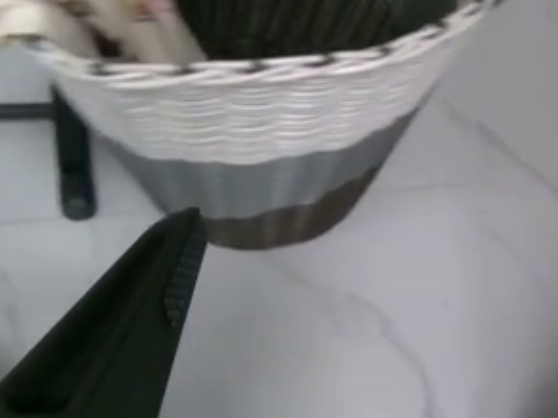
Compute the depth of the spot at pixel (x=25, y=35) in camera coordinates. 0.366 metres.
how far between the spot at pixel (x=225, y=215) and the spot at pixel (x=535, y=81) 0.630 metres.
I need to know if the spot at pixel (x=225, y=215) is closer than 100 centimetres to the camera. Yes.
